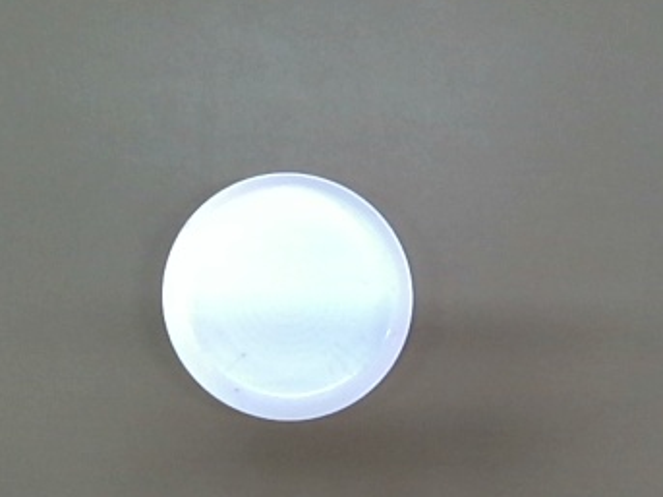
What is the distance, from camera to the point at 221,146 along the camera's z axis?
56.5 centimetres

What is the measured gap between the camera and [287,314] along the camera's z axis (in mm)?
567

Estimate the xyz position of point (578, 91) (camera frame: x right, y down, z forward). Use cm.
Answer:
(18.4, -11.5, 55.8)

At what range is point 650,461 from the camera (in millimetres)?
575

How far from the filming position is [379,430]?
577mm

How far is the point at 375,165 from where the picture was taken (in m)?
0.564

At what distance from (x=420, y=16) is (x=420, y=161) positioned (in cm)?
10.4

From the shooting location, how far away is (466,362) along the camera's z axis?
573 mm

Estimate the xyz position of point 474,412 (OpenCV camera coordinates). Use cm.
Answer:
(11.2, 12.9, 57.5)

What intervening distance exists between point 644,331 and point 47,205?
18.31 inches

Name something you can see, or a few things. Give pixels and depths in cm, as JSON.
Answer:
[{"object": "white plate", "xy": [288, 294], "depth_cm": 56.6}]

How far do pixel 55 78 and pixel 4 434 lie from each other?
10.78 inches

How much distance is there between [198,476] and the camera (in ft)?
1.907

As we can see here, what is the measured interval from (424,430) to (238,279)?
18.6 centimetres

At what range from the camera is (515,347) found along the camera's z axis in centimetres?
57.1
